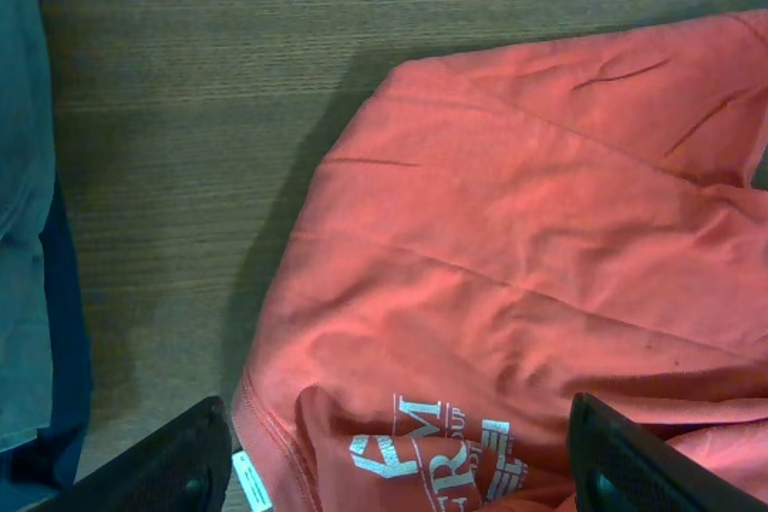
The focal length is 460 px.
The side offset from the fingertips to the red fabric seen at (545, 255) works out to three inches to the right.
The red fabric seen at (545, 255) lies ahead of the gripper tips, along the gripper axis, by seven inches.
